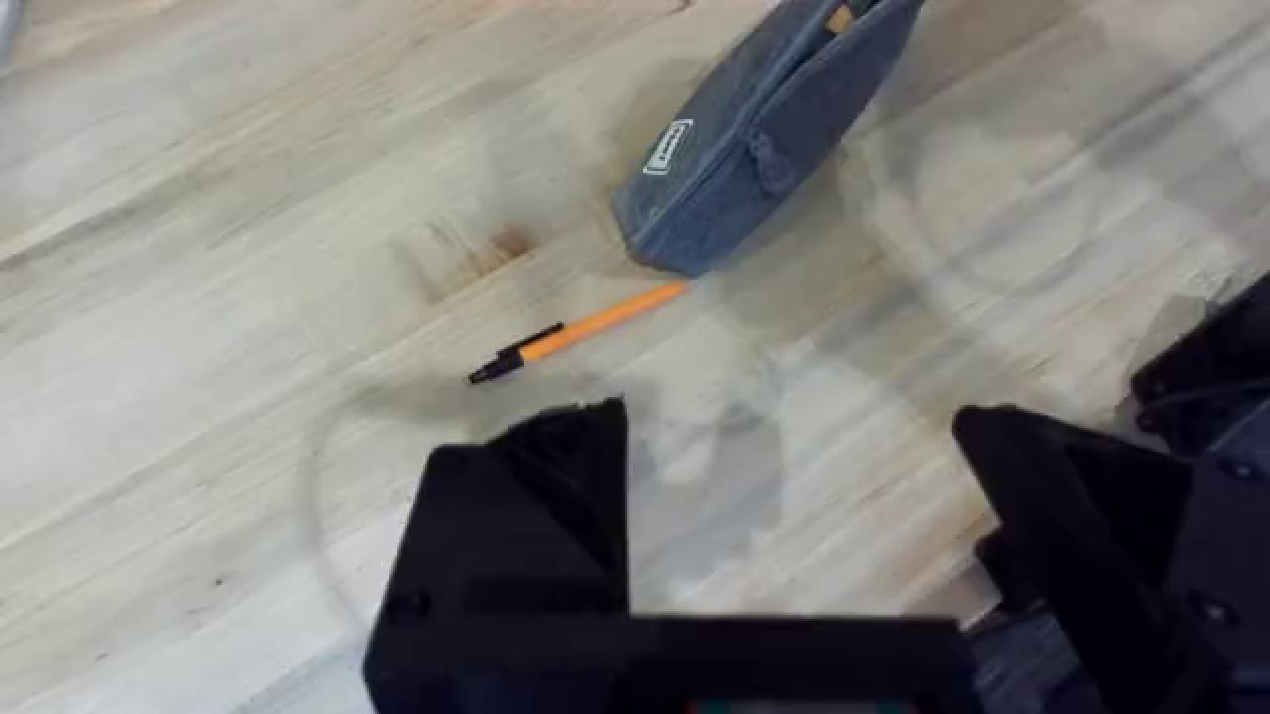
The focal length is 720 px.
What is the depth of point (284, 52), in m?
0.43
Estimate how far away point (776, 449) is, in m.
0.47
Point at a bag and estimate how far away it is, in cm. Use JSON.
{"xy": [764, 127], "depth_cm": 38.6}
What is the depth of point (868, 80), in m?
0.41
